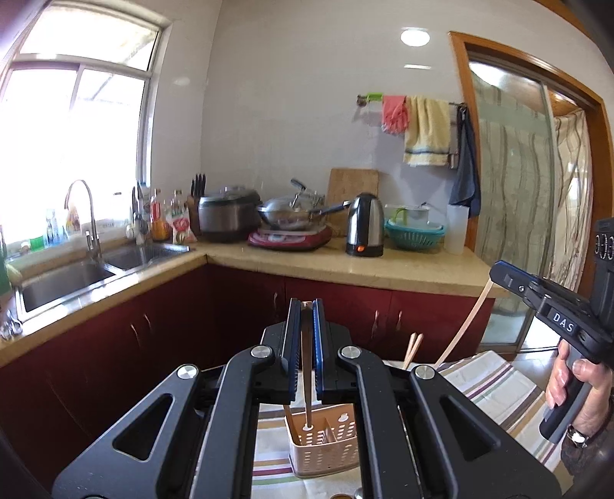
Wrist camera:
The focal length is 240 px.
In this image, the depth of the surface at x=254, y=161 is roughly 54 inches.
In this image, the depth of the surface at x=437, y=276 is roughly 26 inches.
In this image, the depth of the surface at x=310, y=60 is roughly 43 inches.
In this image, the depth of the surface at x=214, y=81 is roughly 53 inches.
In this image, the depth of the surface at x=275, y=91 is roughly 48 inches.
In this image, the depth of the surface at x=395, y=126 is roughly 37 inches.
